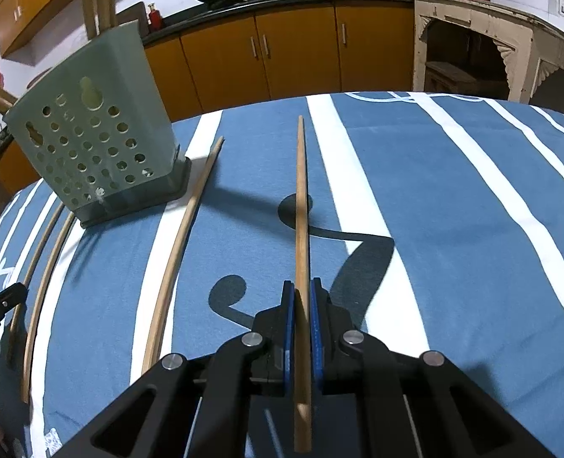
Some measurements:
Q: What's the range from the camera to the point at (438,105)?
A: 24.4 centimetres
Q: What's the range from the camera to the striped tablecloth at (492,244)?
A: 12.5 centimetres
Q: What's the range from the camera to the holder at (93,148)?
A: 15.0 centimetres
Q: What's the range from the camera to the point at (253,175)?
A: 20.3 centimetres
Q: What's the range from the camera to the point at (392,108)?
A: 24.5 centimetres
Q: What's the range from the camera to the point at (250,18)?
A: 90.7 centimetres
